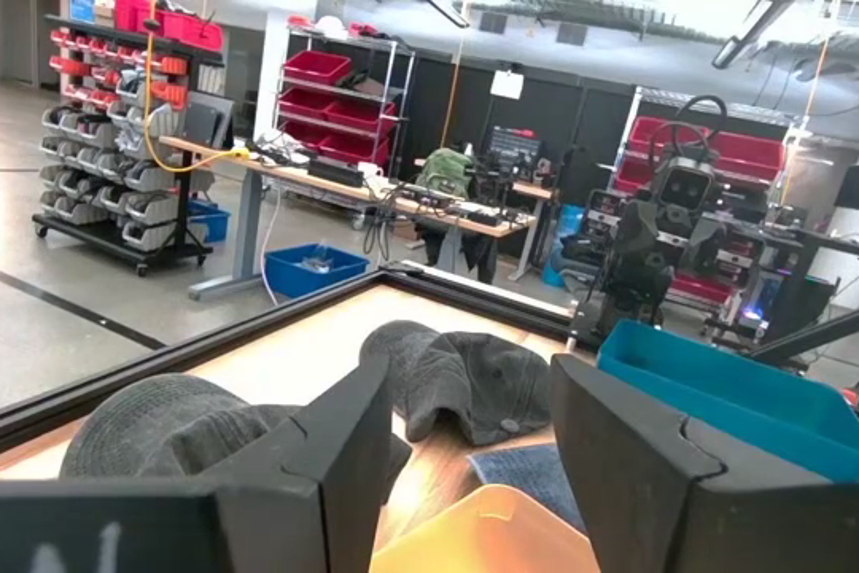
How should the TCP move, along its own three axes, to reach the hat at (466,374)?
2.6 cm right, 18.4 cm down, 33.4 cm forward.
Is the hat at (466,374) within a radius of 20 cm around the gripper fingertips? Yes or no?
No.
